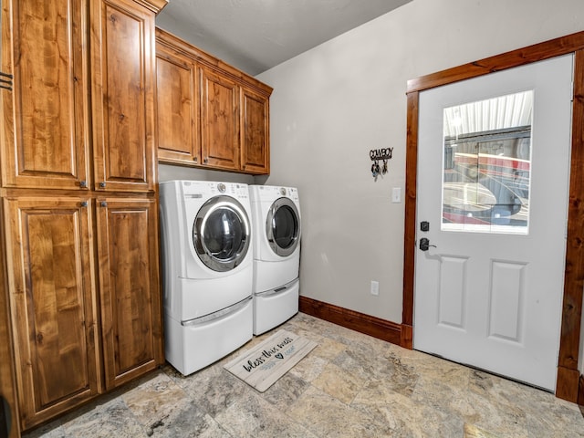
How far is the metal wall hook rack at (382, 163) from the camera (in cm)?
210.4
